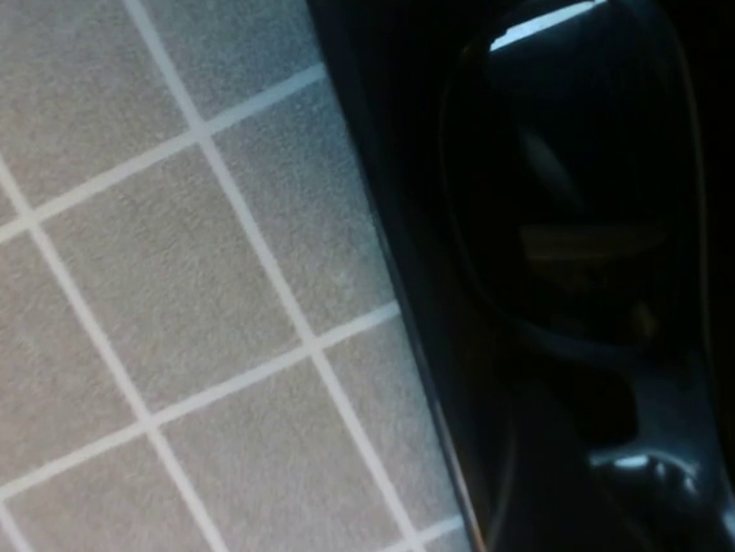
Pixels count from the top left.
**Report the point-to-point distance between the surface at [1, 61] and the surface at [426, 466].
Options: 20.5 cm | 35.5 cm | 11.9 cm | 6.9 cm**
11.9 cm

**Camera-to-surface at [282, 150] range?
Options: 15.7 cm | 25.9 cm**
15.7 cm

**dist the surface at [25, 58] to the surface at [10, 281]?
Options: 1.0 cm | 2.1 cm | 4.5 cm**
4.5 cm

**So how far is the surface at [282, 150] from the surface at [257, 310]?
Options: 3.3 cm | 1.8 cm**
3.3 cm

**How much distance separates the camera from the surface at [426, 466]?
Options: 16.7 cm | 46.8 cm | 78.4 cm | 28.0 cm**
16.7 cm

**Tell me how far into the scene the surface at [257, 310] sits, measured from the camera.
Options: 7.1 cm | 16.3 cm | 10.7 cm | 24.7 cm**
16.3 cm

